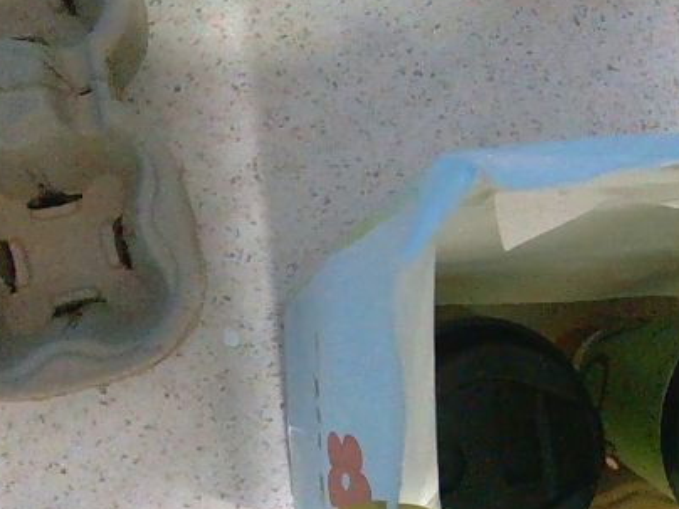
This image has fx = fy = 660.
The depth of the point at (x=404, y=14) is 13.8 inches.
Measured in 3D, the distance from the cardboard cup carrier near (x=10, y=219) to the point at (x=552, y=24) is 11.3 inches.
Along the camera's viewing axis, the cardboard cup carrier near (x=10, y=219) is 10.8 inches out.
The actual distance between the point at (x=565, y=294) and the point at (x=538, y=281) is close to 1.3 inches.
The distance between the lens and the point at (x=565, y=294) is 11.4 inches.
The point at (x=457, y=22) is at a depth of 13.9 inches.
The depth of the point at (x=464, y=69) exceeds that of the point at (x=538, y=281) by 3.4 inches.
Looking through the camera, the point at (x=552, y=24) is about 14.2 inches away.
